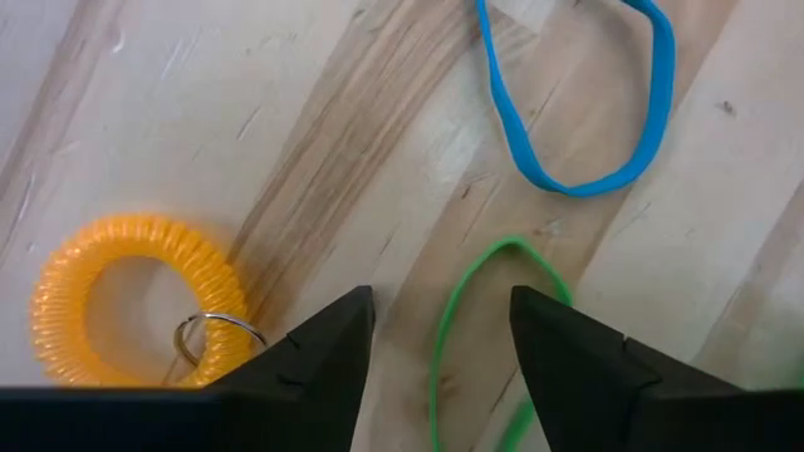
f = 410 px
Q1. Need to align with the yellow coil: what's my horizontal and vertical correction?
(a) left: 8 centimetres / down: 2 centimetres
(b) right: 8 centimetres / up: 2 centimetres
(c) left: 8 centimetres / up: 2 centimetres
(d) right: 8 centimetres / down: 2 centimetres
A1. c

